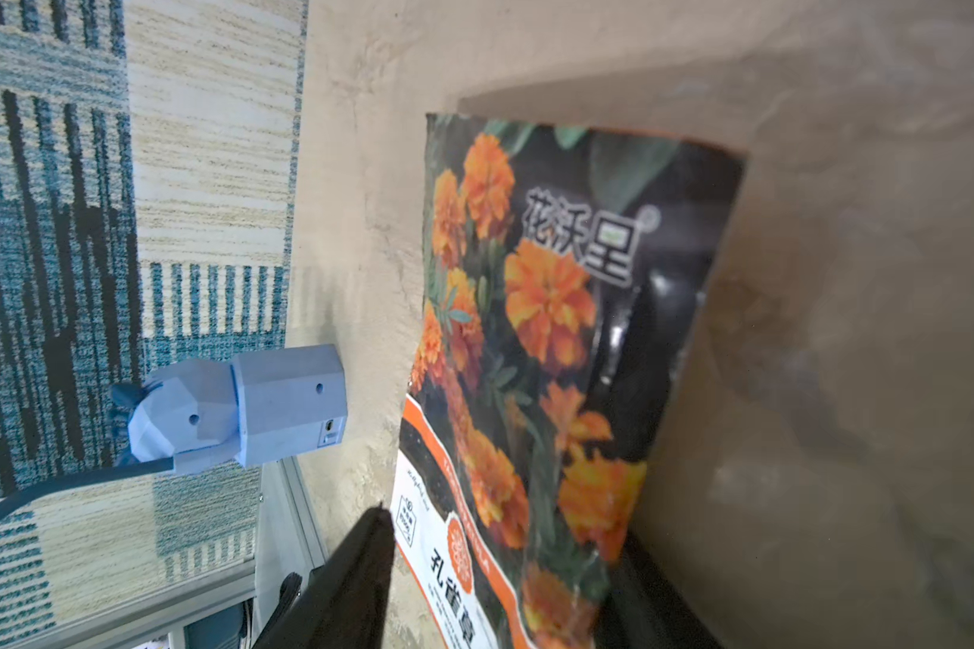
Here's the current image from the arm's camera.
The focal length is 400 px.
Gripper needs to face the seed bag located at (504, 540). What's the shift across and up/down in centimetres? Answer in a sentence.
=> Aiming the tool tip at the seed bag without moving forward requires 0.3 cm right and 0.3 cm down.
